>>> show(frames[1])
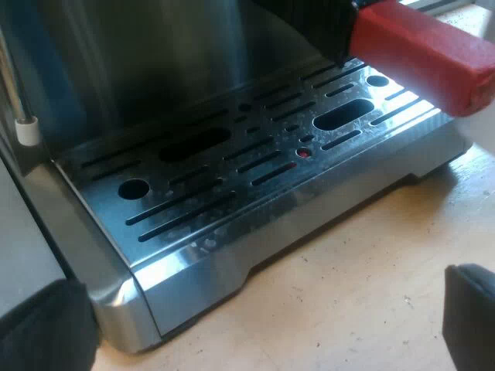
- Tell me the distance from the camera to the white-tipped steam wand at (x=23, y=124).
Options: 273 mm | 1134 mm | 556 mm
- 273 mm
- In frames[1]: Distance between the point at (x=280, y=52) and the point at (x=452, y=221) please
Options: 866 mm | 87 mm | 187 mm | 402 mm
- 187 mm
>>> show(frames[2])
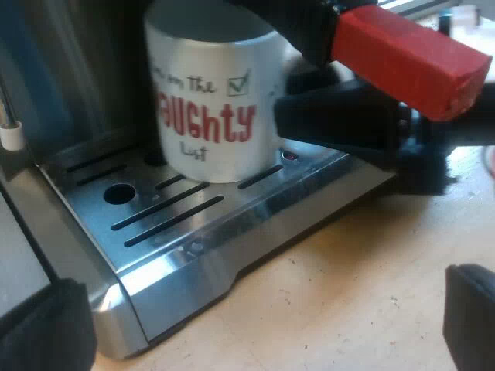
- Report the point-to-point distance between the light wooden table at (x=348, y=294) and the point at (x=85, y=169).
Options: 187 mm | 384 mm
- 187 mm
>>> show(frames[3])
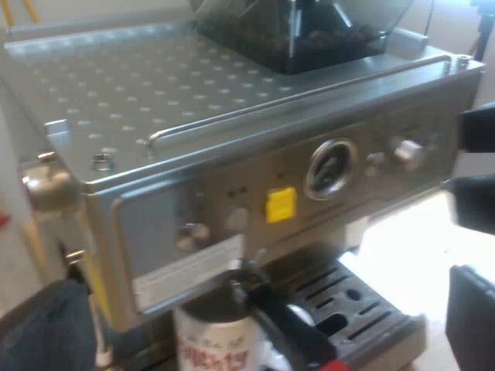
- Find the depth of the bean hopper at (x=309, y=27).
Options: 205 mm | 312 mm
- 312 mm
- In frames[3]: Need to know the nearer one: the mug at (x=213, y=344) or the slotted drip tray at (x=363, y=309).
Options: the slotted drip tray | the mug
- the mug
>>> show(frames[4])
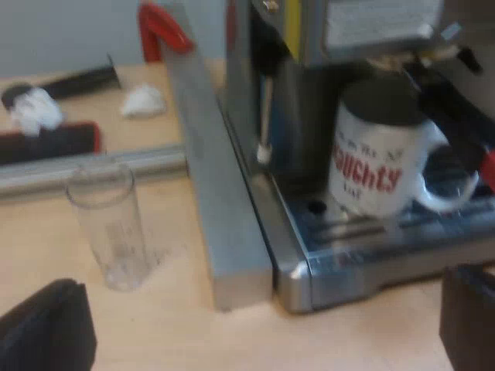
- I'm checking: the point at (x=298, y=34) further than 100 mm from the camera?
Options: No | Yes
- Yes
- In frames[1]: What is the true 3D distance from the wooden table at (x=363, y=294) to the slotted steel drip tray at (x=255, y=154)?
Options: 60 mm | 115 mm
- 115 mm
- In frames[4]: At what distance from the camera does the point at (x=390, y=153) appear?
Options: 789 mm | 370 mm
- 370 mm
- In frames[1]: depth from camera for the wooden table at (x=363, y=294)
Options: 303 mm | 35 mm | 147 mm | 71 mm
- 303 mm
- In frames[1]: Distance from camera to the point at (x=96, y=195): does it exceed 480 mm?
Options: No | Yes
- No
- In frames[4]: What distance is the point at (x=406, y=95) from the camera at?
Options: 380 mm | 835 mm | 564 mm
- 380 mm
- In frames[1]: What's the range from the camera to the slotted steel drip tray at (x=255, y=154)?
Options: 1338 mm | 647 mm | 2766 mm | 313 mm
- 313 mm
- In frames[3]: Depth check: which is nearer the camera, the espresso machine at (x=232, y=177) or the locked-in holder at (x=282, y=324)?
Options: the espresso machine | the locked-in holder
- the espresso machine
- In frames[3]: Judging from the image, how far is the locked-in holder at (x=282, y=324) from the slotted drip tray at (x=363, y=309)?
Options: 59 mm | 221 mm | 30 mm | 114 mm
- 221 mm
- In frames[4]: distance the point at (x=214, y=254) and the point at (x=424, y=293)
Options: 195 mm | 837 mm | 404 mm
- 195 mm
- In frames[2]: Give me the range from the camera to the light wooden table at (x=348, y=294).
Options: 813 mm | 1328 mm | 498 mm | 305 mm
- 305 mm
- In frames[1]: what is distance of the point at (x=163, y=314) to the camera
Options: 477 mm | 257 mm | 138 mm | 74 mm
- 257 mm
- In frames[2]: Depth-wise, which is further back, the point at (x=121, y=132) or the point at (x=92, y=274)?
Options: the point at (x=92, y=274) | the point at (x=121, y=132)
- the point at (x=121, y=132)
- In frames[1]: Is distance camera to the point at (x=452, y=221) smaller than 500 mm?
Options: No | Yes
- Yes
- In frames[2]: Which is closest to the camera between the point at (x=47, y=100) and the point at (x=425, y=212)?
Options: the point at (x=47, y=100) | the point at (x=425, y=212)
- the point at (x=47, y=100)
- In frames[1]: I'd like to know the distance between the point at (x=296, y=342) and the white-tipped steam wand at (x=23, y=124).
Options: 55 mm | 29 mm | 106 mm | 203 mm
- 203 mm
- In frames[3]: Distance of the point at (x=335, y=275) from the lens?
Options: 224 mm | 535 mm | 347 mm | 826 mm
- 535 mm
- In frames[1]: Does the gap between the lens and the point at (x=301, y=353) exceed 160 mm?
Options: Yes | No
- Yes
